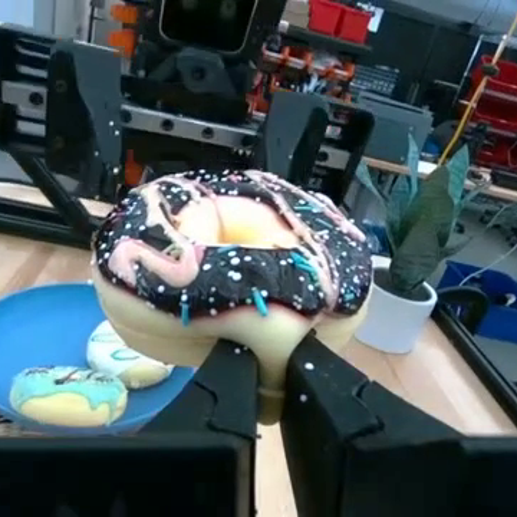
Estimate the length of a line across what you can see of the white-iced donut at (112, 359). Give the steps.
Real span ≈ 7.1 cm
Edge pixels: (90, 338), (156, 384)
Span in pixels = √((156 - 90)² + (384 - 338)²) = 80 px
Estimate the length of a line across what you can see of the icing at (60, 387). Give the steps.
Real span ≈ 7.5 cm
Edge pixels: (13, 387), (125, 388)
Span in pixels = √((125 - 13)² + (388 - 387)²) = 112 px
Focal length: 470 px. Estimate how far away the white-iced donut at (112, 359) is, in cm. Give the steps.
Distance from the camera = focal length · real span / span in pixels = 470 · 7.1 / 80 = 41.7 cm
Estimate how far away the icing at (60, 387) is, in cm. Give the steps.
Distance from the camera = focal length · real span / span in pixels = 470 · 7.5 / 112 = 31.5 cm
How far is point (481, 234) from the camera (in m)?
3.602
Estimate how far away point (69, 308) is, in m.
0.462
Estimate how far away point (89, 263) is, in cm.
58.4
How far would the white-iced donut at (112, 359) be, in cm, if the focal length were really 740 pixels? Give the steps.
Distance from the camera = focal length · real span / span in pixels = 740 · 7.1 / 80 = 65.7 cm
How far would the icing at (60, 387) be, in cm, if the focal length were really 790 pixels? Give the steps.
Distance from the camera = focal length · real span / span in pixels = 790 · 7.5 / 112 = 52.9 cm
